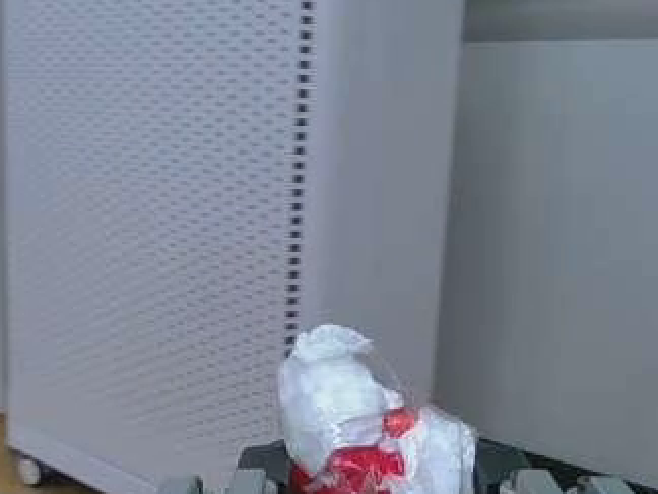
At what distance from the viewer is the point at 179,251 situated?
903mm

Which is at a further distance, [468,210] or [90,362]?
[468,210]

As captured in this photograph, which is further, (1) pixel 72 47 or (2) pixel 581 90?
(2) pixel 581 90

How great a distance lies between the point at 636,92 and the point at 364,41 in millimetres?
483

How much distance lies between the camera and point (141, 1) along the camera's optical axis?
905 millimetres

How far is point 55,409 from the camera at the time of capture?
3.546 ft

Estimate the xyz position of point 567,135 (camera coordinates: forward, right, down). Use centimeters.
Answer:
(116.0, 34.7, -16.3)

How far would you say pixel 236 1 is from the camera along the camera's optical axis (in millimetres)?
819

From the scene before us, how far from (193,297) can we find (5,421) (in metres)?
0.671

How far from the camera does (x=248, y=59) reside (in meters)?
0.817

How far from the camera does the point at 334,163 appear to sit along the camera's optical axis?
798 mm

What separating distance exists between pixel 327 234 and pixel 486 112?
0.531 meters

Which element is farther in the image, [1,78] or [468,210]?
[468,210]

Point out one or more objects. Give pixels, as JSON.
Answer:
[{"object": "crumpled red-and-white wrapper", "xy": [370, 448]}]

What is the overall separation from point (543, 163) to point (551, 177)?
0.025m

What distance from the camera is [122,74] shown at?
93.6 cm

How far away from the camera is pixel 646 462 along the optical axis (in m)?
1.121

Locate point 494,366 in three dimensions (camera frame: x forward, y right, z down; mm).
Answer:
(1262, 264, 192)
